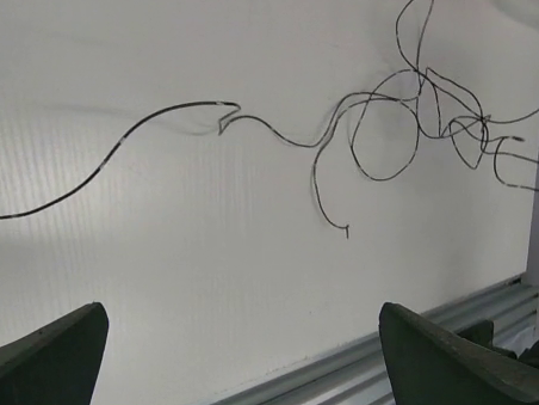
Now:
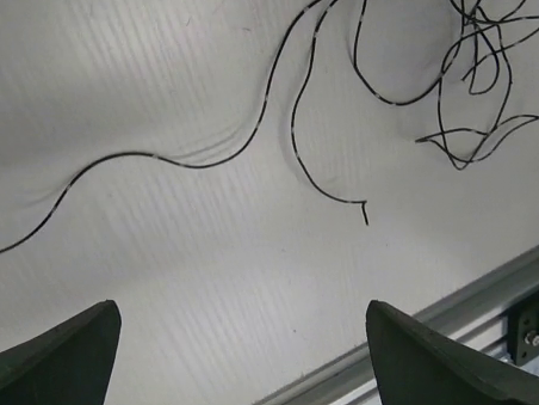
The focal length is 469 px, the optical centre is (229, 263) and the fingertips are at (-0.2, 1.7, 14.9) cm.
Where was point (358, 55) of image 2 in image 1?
[355, 141]
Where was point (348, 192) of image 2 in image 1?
[339, 219]
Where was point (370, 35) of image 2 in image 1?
[363, 132]
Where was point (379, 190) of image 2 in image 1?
[358, 222]
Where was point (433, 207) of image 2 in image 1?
[385, 248]
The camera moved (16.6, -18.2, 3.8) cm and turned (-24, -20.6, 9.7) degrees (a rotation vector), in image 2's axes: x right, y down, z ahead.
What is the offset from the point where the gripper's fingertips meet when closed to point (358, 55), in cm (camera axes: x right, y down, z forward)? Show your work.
In image 1: (355, 141)
Lens distortion: small
Without the rotation = (355, 141) rotated by (24, 20.6, -9.7) degrees = (581, -226)
Disparity in y = -226 - 55 = -281 px
Pixels from centre = -226 - 263 = -489 px
Depth = (focal length * move down - pixels from centre * move ahead) / disparity = (469 * (-18.2) - (-489) * 3.8) / (-281) = (-8535.8 - (-1858.2)) / (-281) = -6677.6 / (-281) = 23.8 cm
Right of the camera ~ 6.8 cm
Down from the camera ~ -10.8 cm
From the fingertips = (right, down, depth) - fingertips = (6.8, -10.8, 23.8) - (-0.2, 1.7, 14.9) = (7.0, -12.5, 8.9) cm
Between the fingers? no
